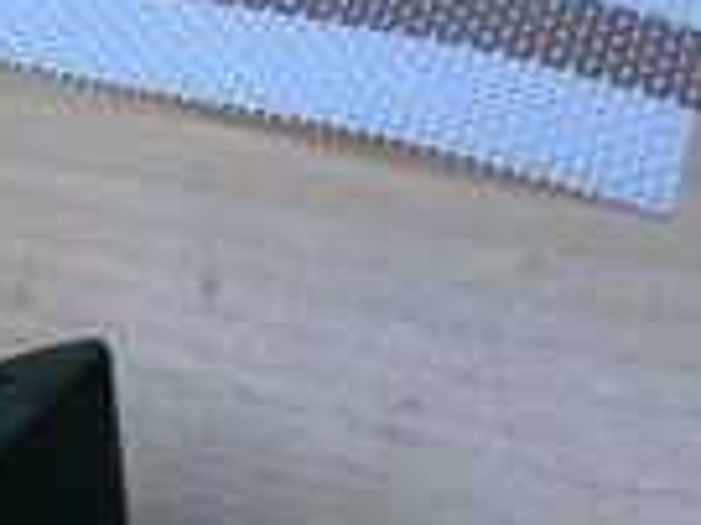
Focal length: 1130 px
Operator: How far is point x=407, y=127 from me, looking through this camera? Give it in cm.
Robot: 12.5 centimetres
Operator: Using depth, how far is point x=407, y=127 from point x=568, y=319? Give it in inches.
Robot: 1.2 inches
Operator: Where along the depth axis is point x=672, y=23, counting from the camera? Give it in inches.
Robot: 5.1 inches
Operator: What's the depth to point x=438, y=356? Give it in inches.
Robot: 4.3 inches
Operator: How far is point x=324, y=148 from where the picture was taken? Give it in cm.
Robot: 12.5 centimetres
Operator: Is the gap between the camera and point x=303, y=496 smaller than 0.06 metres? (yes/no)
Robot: no
